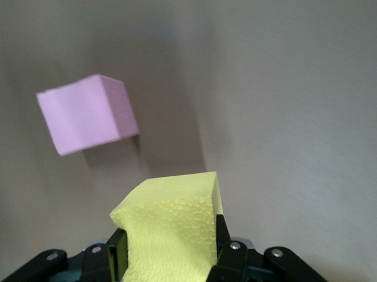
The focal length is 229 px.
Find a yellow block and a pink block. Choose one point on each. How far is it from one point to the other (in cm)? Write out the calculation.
Yellow block: pixel (170, 229), depth: about 12.9 cm
Pink block: pixel (88, 114), depth: about 19.9 cm
Gap across the image: about 10.7 cm
Depth gap = 19.9 - 12.9 = 7.0 cm
Straight-line distance = sqrt(gap across the image^2 + depth gap^2) = sqrt(10.7^2 + 7.0^2) = 12.8 cm
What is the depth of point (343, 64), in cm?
20.5
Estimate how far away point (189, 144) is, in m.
0.25
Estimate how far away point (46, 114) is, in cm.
20.4
